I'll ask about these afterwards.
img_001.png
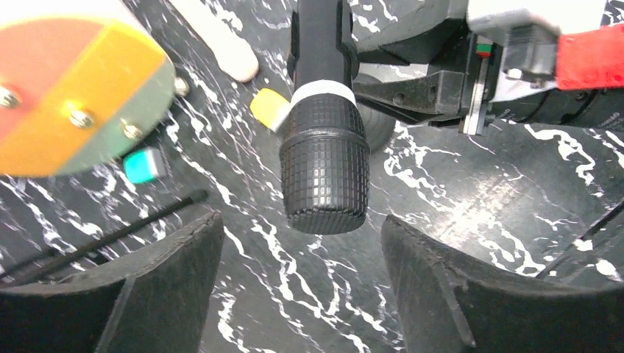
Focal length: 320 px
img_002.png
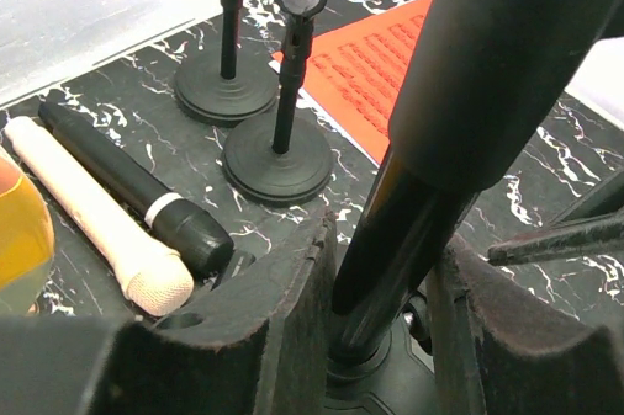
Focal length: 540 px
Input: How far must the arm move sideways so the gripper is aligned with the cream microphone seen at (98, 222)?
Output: Something like 23.4 cm left.
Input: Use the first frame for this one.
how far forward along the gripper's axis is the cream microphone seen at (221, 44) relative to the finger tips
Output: 32.5 cm or so.
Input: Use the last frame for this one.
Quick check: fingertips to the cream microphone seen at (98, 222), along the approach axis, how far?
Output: 15.4 cm.
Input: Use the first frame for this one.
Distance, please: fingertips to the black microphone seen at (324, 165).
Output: approx 2.8 cm
